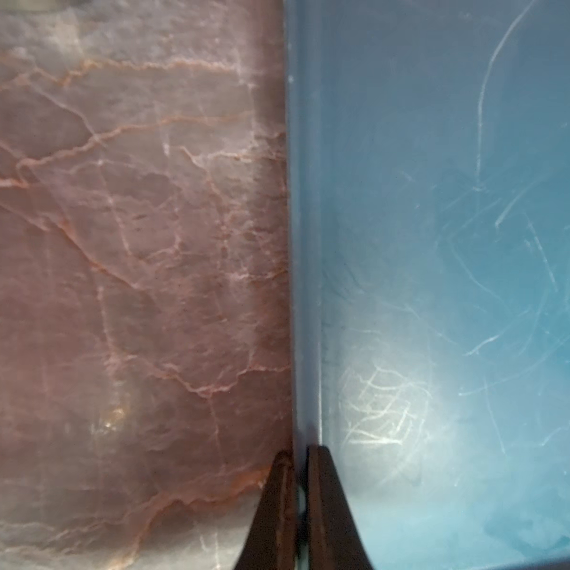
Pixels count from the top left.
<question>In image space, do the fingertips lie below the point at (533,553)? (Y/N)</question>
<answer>N.</answer>
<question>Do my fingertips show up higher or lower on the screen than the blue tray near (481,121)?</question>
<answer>In the picture, the fingertips appear lower than the blue tray near (481,121).</answer>
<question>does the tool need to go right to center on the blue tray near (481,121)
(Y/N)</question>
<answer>Y</answer>
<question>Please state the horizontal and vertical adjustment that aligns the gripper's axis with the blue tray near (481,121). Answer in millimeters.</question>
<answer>Move 51 millimeters to the right and 85 millimeters up.</answer>
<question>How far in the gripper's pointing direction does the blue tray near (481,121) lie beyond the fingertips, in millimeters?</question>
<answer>The blue tray near (481,121) is 38 millimeters ahead.</answer>
